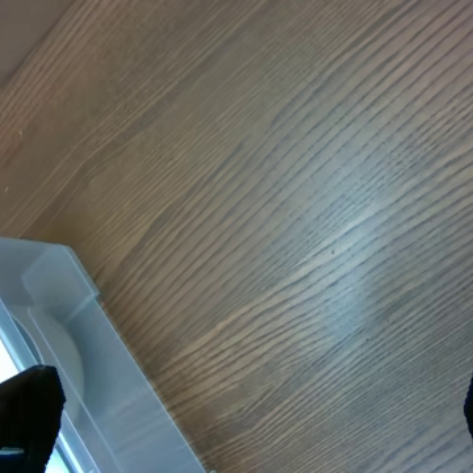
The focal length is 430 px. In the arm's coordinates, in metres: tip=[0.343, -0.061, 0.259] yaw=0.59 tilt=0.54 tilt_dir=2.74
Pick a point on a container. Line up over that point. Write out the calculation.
Container: at (12, 276)
Spot straight below the gripper: (363, 282)
Offset right in the picture ≈ -0.287 m
Offset up in the picture ≈ 0.002 m
Picture right, in the arm's axes = (cos(yaw), sin(yaw)) = (cos(0.59), sin(0.59)) = (0.831, 0.556)
Picture up, in the arm's axes = (-sin(yaw), cos(yaw)) = (-0.556, 0.831)
Move = offset right × picture right + offset up × picture up = -0.287 × (0.831, 0.556) + 0.002 × (-0.556, 0.831) = (-0.240, -0.158) m
Target = tip + move = (0.343, -0.061) + (-0.240, -0.158) = (0.103, -0.219) m
Length of the move = √((-0.240)² + (-0.158)²) = 0.287 m
Lined up to begin with (within 0.02 m)? 0.287 ≥ 0.02, so no
